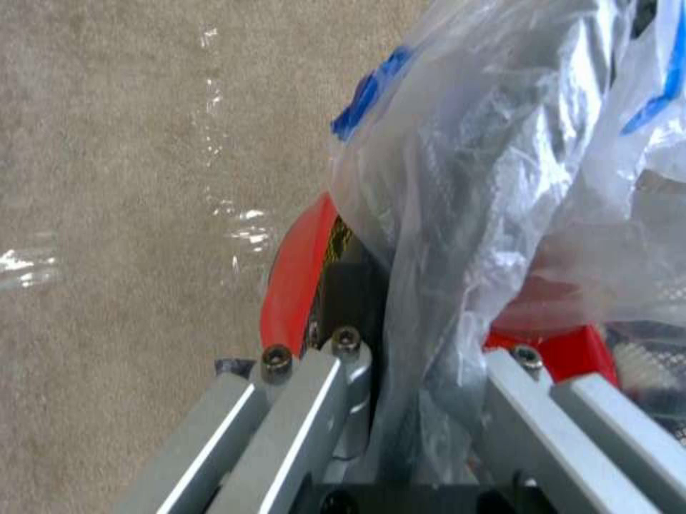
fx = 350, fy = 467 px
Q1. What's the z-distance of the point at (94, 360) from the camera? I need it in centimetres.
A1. 35.5

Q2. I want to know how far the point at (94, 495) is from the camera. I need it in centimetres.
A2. 34.1

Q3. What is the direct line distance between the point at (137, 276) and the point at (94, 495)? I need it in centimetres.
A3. 16.6

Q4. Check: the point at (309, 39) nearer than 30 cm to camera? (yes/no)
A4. No

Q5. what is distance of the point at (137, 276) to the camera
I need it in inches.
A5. 14.8

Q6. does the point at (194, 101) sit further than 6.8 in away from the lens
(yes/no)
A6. Yes

